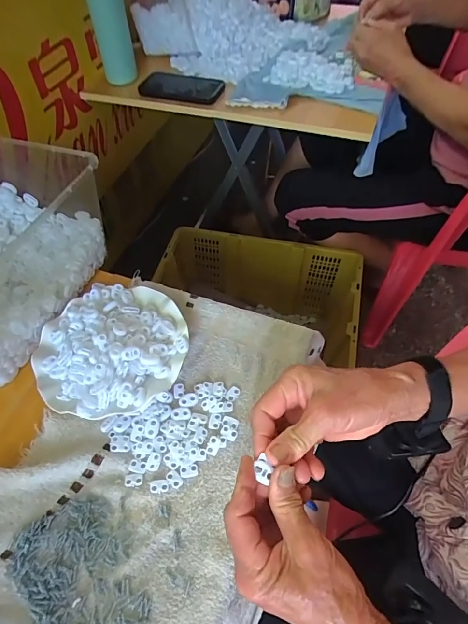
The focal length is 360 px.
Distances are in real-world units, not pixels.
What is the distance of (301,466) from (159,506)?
0.500 feet

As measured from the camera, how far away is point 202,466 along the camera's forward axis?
1.174 ft

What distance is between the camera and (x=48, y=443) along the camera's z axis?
14.40 inches

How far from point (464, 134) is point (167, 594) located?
79.7cm

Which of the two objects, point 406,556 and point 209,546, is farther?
point 406,556

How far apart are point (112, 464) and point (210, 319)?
0.709 ft

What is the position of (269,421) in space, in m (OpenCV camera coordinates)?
(0.029, 0.093, 0.294)

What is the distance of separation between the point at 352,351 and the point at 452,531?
489mm

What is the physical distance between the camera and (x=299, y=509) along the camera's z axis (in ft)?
0.828

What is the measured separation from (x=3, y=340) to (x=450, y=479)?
497 millimetres

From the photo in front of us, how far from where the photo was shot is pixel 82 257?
1.609 feet

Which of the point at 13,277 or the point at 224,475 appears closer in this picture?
the point at 224,475

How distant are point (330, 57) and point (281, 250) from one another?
0.401 meters

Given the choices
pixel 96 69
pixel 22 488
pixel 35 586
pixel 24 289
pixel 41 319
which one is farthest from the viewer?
pixel 96 69

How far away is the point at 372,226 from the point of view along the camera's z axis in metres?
0.829

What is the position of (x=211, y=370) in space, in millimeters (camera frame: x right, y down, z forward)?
(-29, 74, 428)

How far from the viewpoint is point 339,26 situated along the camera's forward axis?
0.980 m

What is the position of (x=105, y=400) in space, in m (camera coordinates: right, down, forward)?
(-0.140, 0.097, 0.371)

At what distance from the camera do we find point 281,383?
303 millimetres

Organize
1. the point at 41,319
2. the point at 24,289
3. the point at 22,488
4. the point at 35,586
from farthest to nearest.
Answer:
the point at 24,289, the point at 41,319, the point at 22,488, the point at 35,586

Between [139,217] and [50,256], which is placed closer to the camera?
[50,256]

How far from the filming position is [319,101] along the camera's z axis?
2.491 ft

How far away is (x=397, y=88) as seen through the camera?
78.6 centimetres
